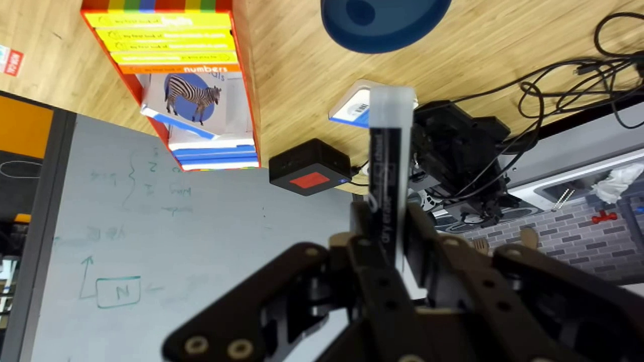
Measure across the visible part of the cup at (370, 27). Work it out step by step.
True size ≈ 8.2 cm
Opposite edges: (324, 27), (434, 27)
Size in pixels = 434 − 324 = 110 px
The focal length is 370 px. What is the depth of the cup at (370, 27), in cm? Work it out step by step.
Distance = focal length × true size ÷ size in pixels = 370 × 8.2 ÷ 110 = 27.6 cm
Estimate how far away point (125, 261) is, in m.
1.073
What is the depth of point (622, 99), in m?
0.607
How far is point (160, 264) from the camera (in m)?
1.134
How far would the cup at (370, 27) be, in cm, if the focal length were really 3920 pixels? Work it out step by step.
Distance = focal length × true size ÷ size in pixels = 3920 × 8.2 ÷ 110 = 292.2 cm
